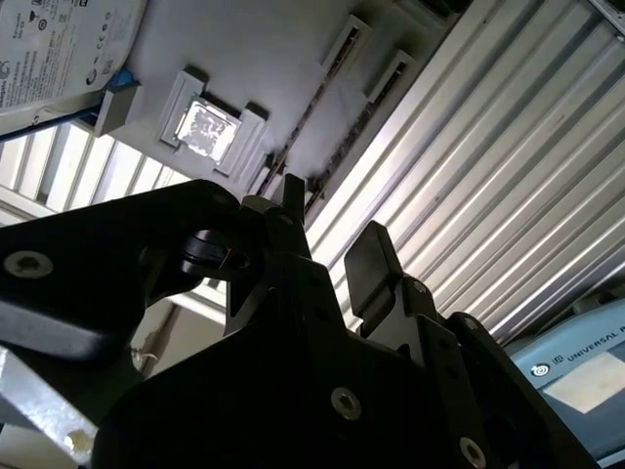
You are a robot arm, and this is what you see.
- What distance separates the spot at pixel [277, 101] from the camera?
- around 270 mm
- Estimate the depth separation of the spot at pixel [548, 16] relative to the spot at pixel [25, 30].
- around 91 mm
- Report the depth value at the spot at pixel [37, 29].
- around 162 mm
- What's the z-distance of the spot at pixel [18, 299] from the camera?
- around 60 mm
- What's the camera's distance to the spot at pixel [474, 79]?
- around 267 mm
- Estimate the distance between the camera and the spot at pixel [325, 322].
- around 78 mm
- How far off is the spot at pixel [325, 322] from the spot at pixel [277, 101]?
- around 223 mm
